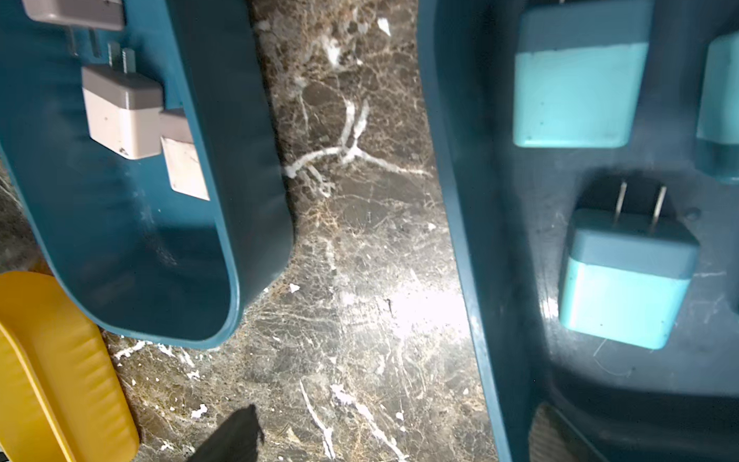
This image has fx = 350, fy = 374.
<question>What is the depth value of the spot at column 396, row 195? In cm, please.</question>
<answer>19.6</answer>
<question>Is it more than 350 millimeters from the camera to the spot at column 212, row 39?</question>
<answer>No.</answer>
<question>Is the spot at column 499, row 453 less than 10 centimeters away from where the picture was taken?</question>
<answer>No.</answer>
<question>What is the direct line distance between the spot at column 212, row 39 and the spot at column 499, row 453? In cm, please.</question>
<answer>20.7</answer>
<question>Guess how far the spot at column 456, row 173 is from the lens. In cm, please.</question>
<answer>11.3</answer>
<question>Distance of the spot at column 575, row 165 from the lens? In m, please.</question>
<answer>0.152</answer>
